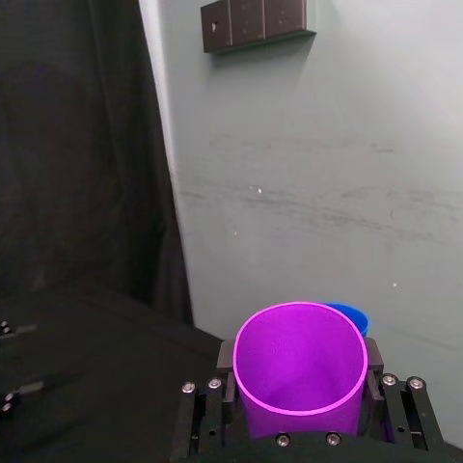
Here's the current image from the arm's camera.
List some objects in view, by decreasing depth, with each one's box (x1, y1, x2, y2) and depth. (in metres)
1. brown wall switch: [201, 0, 232, 52], 0.767 m
2. brown wall switch: [230, 0, 264, 46], 0.715 m

